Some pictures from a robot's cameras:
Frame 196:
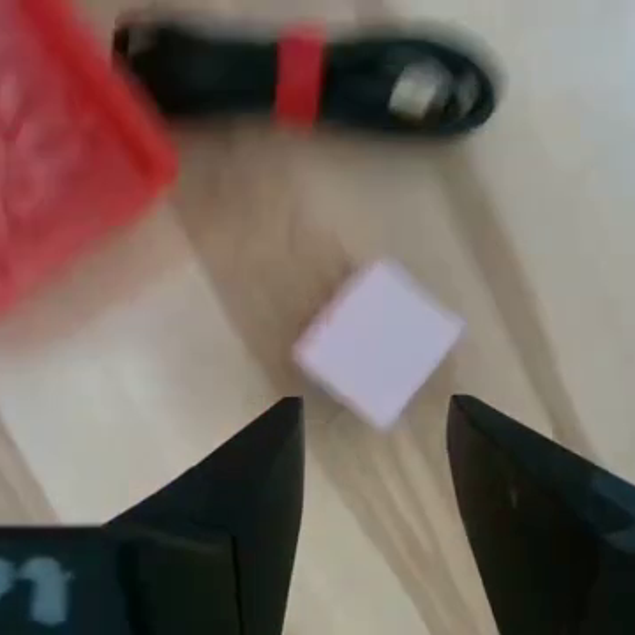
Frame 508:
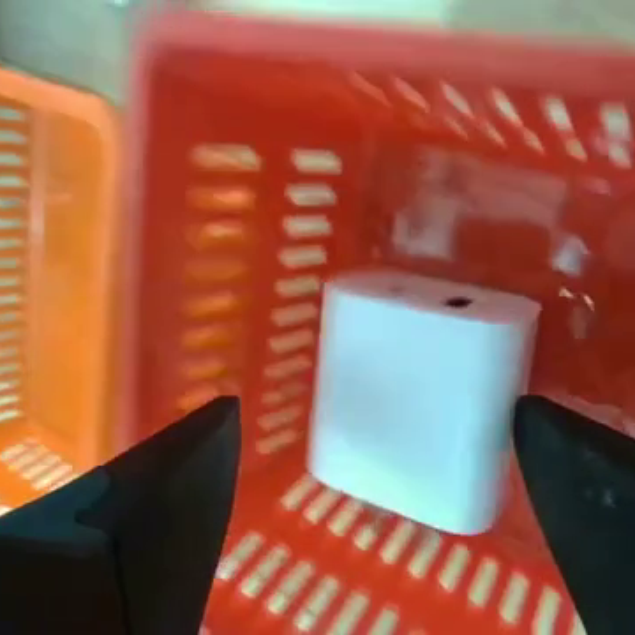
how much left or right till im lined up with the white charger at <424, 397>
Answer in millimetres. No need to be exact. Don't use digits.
Seven millimetres to the right.
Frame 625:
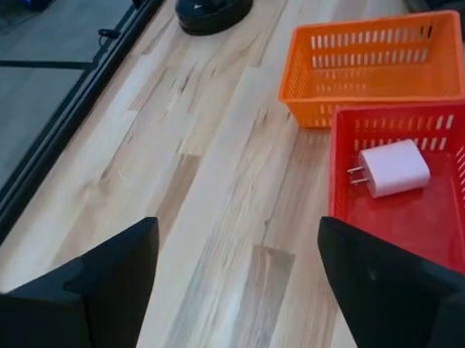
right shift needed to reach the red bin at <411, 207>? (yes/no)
Yes.
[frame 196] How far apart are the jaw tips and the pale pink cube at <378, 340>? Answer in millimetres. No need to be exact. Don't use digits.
Eighty-seven millimetres.
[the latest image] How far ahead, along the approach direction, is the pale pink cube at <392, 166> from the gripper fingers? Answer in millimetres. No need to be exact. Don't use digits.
One hundred seventy-two millimetres.
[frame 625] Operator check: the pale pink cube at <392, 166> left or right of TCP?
Right.
